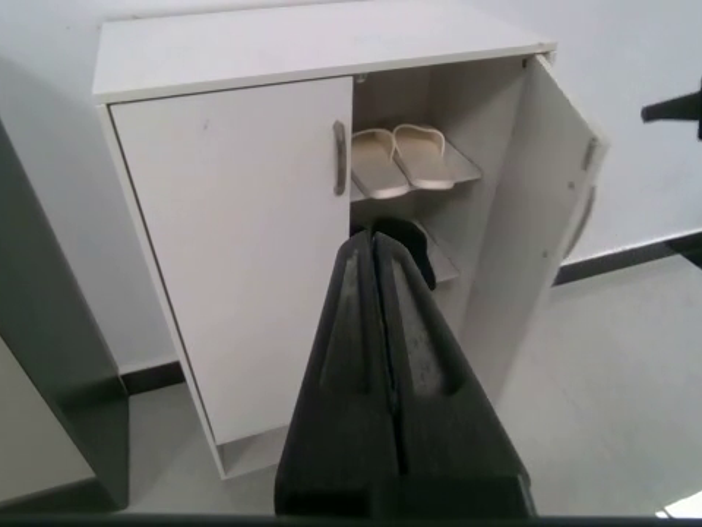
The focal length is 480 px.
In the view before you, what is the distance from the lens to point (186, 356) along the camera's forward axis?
0.670 meters

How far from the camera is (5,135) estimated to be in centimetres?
64.6

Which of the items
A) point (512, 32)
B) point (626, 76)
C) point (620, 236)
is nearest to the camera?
point (512, 32)

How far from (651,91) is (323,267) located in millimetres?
863

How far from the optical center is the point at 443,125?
0.807m

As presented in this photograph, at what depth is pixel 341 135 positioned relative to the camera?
0.534 metres

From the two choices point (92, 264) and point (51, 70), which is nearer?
point (51, 70)

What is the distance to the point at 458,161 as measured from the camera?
747mm

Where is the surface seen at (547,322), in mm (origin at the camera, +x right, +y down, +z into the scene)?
(493, 149, 1215)

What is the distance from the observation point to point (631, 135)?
110.4cm

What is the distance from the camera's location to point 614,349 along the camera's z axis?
118.5 centimetres

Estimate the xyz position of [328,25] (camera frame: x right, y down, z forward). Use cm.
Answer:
(-2.9, -30.0, 60.5)

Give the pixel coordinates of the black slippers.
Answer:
(411,242)

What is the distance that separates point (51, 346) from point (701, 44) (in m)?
1.337

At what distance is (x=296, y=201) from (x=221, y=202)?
0.291 ft

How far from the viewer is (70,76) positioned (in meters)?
0.638

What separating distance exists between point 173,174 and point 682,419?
46.05 inches

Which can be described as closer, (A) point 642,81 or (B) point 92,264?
(B) point 92,264

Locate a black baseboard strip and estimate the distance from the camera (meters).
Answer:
(628, 261), 1.386 meters
